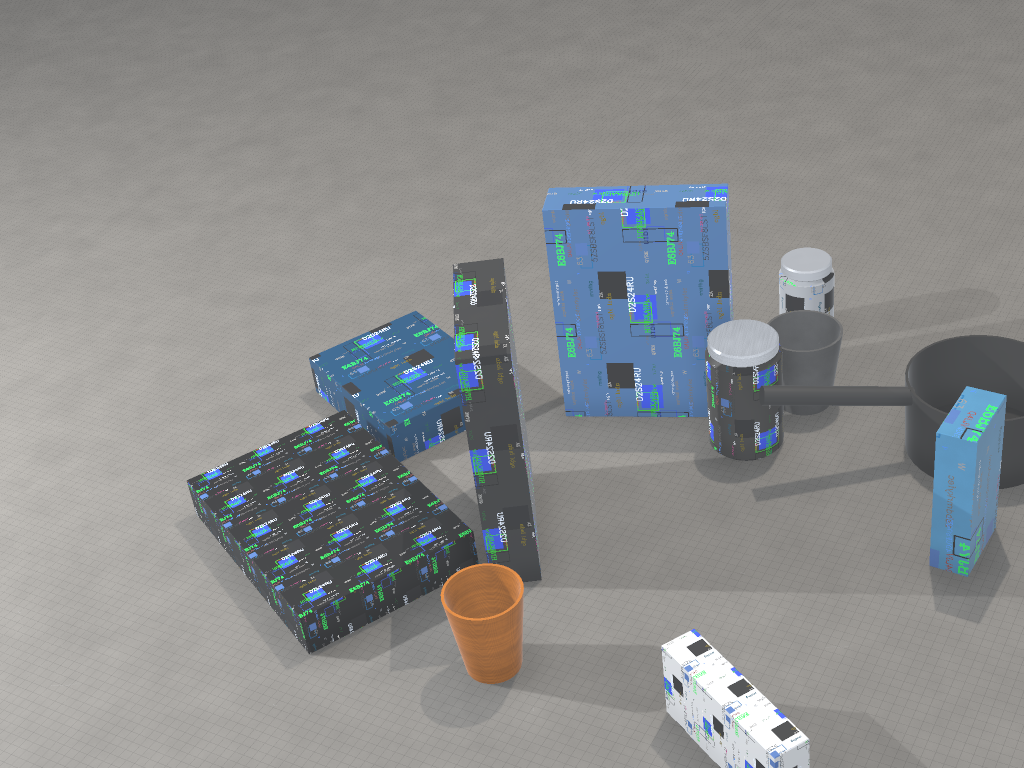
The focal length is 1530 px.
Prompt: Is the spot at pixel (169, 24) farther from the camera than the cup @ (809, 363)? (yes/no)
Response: yes

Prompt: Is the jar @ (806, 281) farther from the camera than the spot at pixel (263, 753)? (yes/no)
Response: yes

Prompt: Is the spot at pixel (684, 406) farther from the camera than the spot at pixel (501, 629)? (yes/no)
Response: yes

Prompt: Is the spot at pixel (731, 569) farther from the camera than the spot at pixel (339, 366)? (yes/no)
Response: no

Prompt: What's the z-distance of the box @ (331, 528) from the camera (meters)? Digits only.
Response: 1.68

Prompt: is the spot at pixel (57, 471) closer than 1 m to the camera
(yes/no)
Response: no

